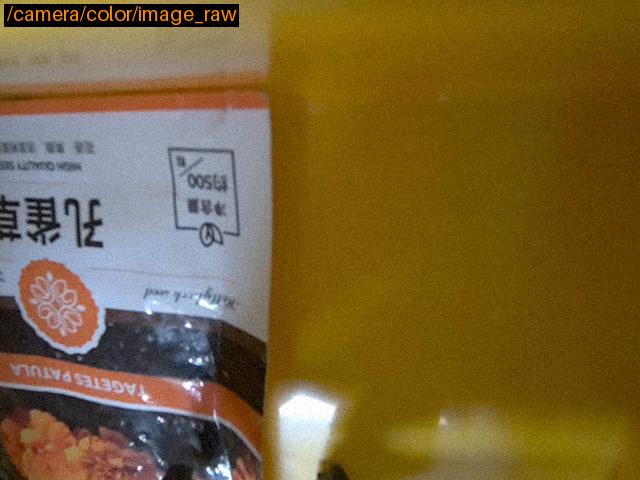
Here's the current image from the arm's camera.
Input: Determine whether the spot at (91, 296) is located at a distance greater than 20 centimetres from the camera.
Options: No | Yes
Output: No
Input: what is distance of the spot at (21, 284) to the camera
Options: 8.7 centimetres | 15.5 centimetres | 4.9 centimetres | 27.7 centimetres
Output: 8.7 centimetres
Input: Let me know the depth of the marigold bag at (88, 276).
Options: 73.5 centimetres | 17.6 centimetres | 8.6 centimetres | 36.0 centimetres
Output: 8.6 centimetres
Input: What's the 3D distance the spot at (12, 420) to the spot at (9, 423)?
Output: 0.2 centimetres
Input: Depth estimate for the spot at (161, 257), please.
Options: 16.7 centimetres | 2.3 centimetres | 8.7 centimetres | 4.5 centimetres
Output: 8.7 centimetres
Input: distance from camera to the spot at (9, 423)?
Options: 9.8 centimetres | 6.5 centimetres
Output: 9.8 centimetres
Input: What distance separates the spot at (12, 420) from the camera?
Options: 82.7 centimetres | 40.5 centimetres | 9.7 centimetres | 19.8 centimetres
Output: 9.7 centimetres
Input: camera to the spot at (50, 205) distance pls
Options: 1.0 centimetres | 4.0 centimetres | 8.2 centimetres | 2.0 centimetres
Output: 8.2 centimetres
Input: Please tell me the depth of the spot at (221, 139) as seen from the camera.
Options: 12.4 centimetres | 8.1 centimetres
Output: 8.1 centimetres
